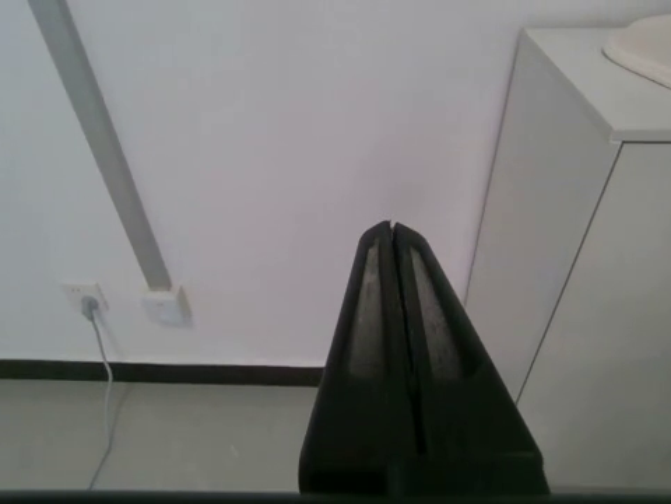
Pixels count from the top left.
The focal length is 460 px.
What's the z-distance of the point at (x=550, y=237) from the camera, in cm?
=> 38.0 centimeters
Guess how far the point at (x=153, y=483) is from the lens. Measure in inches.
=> 28.7 inches
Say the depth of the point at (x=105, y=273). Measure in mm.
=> 694 millimeters
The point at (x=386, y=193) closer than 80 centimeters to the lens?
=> yes
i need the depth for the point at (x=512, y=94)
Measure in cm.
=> 46.9 centimeters
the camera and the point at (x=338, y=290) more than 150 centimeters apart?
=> no
